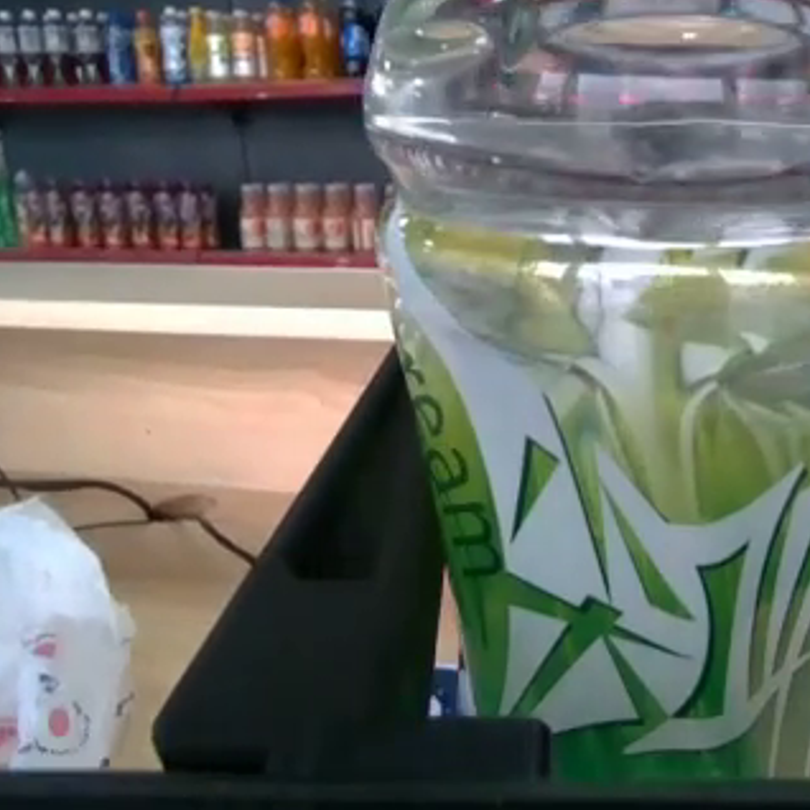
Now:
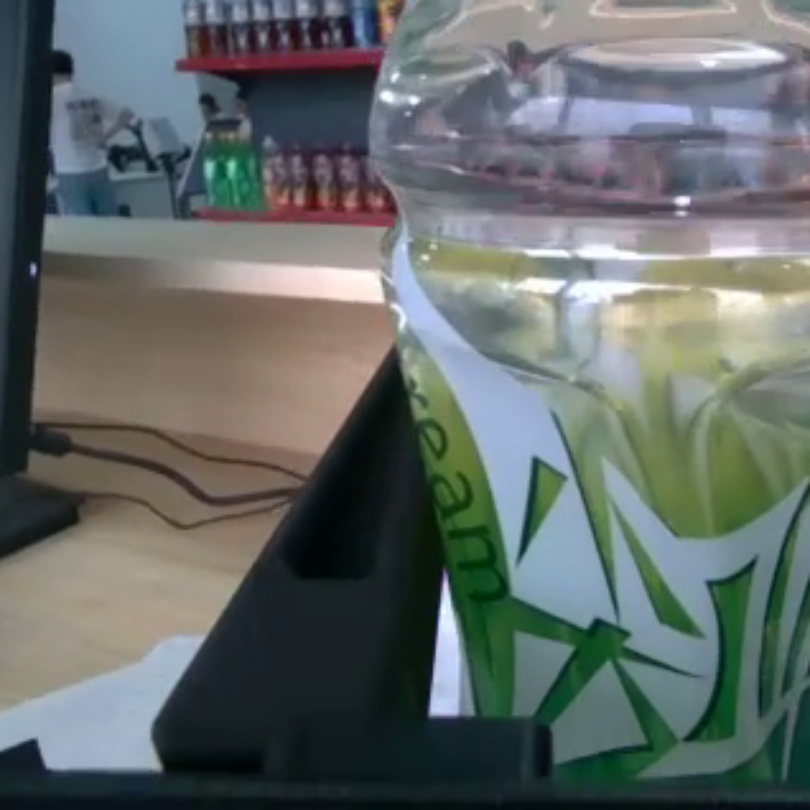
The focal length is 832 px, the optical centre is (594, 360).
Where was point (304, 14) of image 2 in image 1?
[54, 48]
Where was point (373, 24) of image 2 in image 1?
[130, 61]
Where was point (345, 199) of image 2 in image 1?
[107, 236]
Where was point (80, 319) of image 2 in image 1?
out of view
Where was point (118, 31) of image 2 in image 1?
out of view
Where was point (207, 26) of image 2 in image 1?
out of view
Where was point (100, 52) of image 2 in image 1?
out of view
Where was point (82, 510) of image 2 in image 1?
out of view
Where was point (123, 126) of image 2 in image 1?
out of view
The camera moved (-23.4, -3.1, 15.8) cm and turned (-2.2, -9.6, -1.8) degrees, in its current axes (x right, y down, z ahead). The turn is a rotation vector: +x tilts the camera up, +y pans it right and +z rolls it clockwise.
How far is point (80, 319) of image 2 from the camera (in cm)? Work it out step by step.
In image 1: out of view, so can't triangulate
Depth by eye ≈ 66.6 cm
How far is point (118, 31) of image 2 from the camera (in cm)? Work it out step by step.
In image 1: out of view, so can't triangulate
Depth by eye ≈ 280.9 cm
